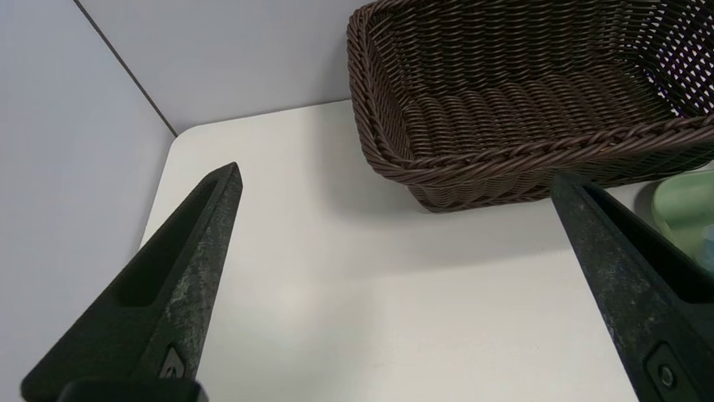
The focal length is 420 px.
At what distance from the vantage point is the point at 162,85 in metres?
0.431

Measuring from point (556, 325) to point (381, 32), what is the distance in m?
0.271

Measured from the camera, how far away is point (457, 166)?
248mm

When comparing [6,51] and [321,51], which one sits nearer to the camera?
[6,51]

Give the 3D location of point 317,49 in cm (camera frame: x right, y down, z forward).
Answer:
(-3.9, -14.8, 40.4)

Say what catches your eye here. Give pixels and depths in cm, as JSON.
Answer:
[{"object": "dark basket", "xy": [532, 87], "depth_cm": 39.9}]

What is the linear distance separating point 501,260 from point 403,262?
0.244ft

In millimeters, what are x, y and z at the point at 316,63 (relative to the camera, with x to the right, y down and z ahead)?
(-41, -139, 417)

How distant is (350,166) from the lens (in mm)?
398

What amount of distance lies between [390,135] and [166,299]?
0.266 meters

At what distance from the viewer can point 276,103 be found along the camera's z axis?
456 millimetres

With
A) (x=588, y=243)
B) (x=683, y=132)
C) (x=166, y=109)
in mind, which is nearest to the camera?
(x=588, y=243)

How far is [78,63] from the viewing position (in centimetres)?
34.9

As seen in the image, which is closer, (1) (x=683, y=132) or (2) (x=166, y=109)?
(1) (x=683, y=132)

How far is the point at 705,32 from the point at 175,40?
0.456m

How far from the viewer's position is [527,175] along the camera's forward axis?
285mm

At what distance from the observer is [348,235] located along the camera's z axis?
1.163ft

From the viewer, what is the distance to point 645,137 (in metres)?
0.239
